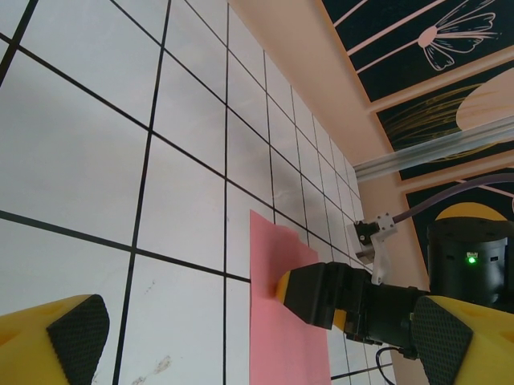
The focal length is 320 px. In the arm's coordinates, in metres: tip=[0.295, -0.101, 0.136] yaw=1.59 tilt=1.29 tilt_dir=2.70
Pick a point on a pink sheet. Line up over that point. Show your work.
Pink sheet: pixel (287, 348)
Where the gripper would land: (35, 342)
Error right in the picture: about 0.256 m
Error up in the picture: about 0.025 m
Picture right, in the arm's axes = (cos(yaw), sin(yaw)) = (cos(1.59), sin(1.59)) = (-0.019, 1.000)
Picture up, in the arm's axes = (-sin(yaw), cos(yaw)) = (-1.000, -0.019)
Move = error right * picture right + error up * picture up = 0.256 * (-0.019, 1.000) + 0.025 * (-1.000, -0.019) = (-0.030, 0.256) m
Target = tip + move = (0.295, -0.101) + (-0.030, 0.256) = (0.265, 0.155) m
Distance to move = sqrt((-0.030)^2 + 0.256^2) = 0.258 m
Lined up before the move (within 0.02 m)? 0.258 >= 0.02, so no
